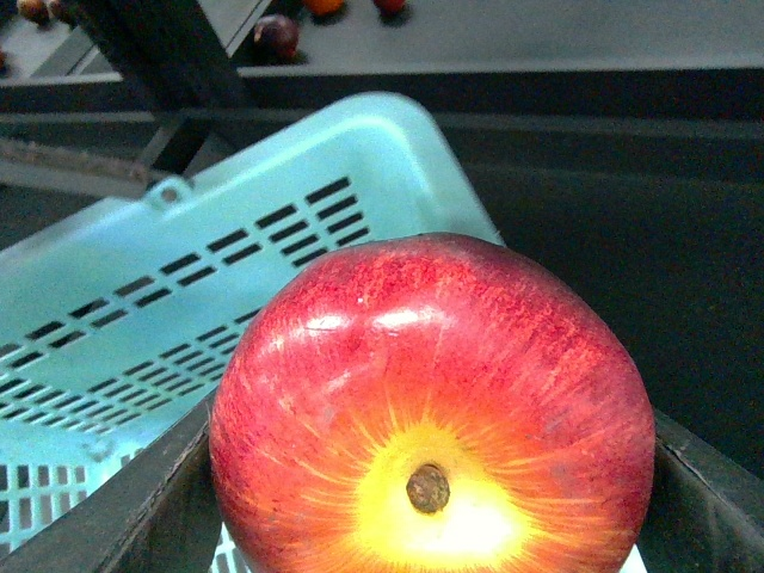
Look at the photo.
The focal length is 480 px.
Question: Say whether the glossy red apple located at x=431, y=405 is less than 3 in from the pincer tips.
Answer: Yes

